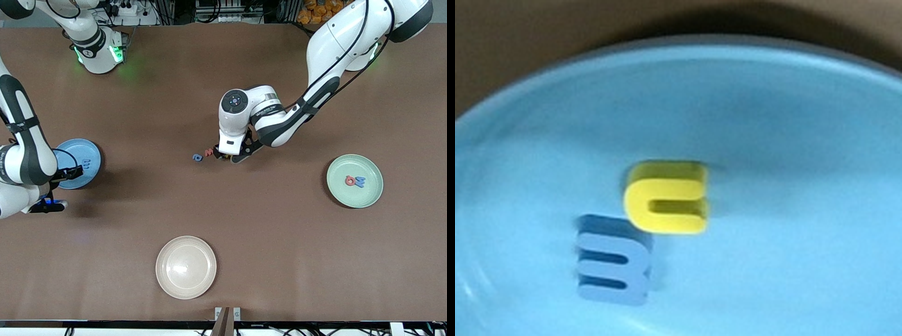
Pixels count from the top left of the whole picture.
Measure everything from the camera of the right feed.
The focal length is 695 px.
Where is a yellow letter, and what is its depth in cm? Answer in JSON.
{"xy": [666, 193], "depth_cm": 19.9}
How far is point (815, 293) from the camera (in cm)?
23.2
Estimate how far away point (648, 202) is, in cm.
20.2
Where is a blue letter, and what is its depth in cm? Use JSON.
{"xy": [618, 260], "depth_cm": 22.4}
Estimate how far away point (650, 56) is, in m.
0.15
